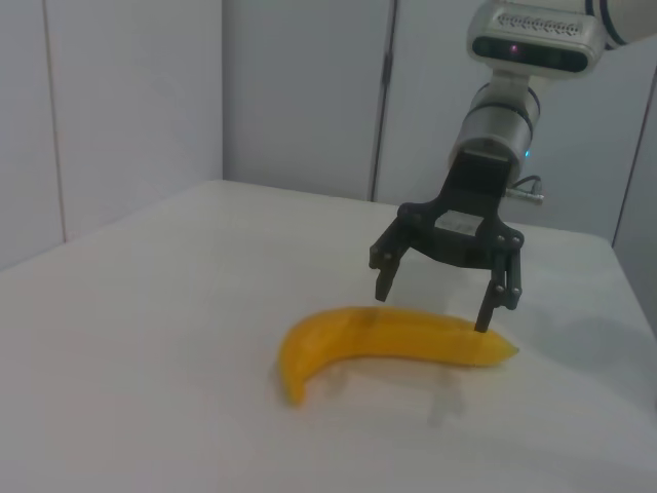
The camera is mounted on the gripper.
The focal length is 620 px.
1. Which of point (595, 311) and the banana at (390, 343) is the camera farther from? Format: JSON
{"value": "point (595, 311)"}
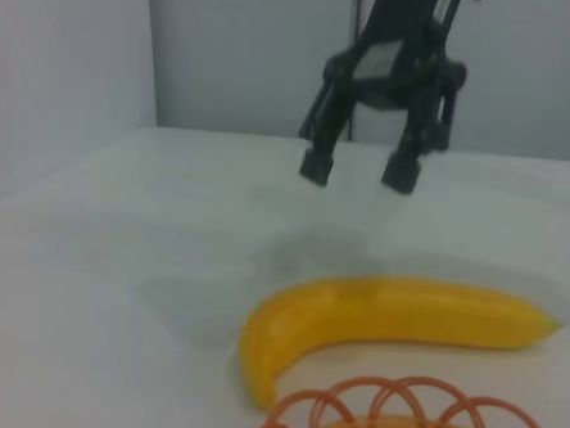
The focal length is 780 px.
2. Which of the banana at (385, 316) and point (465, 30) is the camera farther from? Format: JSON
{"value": "point (465, 30)"}
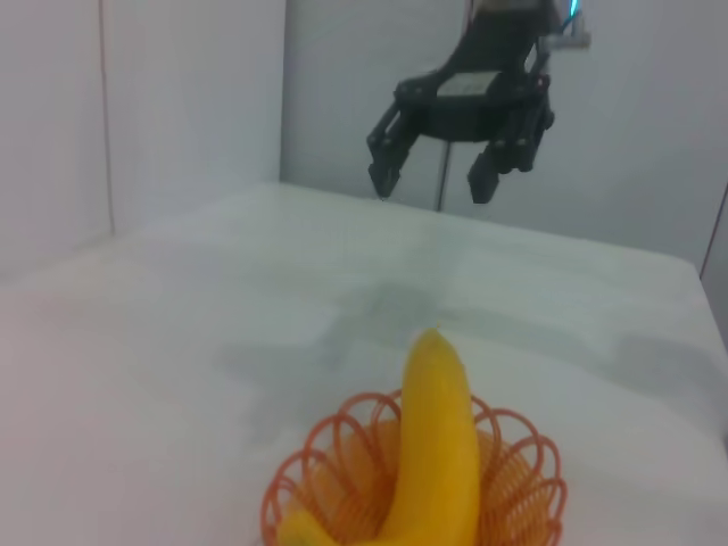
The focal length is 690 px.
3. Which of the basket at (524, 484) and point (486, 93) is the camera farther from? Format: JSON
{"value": "point (486, 93)"}
